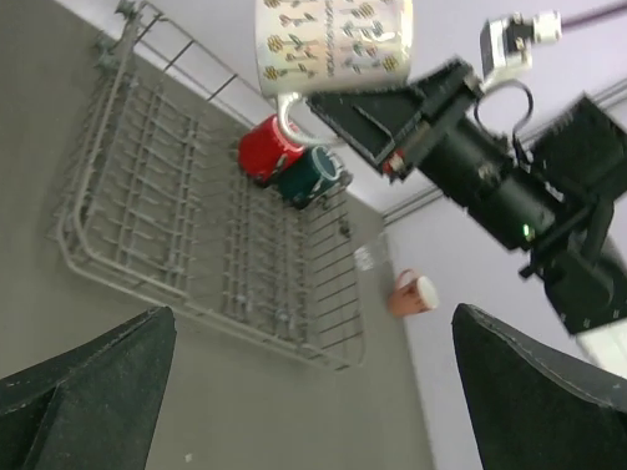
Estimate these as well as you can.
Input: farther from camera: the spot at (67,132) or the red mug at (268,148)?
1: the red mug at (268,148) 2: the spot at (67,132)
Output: 1
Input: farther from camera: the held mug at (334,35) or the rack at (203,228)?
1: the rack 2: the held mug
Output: 1
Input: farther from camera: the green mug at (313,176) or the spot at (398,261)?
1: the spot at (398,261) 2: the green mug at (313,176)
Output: 1
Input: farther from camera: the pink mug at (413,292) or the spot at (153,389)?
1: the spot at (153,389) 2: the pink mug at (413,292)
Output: 2
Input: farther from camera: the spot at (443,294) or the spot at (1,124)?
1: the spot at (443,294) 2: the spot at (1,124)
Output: 1
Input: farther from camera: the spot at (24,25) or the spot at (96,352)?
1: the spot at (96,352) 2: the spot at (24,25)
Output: 2
